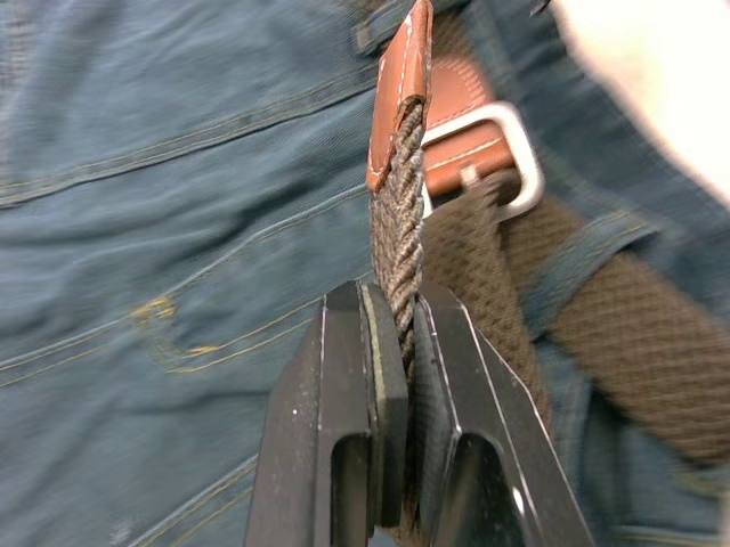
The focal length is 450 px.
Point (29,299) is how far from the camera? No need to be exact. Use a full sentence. Measured from the camera, point (29,299) is 20 centimeters away.
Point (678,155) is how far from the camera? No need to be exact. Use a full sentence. Measured from the camera, point (678,155) is 18 centimeters away.
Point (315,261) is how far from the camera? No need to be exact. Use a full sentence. Measured from the camera, point (315,261) is 19 centimeters away.
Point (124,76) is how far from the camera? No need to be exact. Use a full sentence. Measured from the camera, point (124,76) is 24 centimeters away.
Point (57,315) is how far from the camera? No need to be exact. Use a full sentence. Measured from the camera, point (57,315) is 20 centimeters away.
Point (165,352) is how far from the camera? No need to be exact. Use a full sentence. Measured from the camera, point (165,352) is 19 centimeters away.
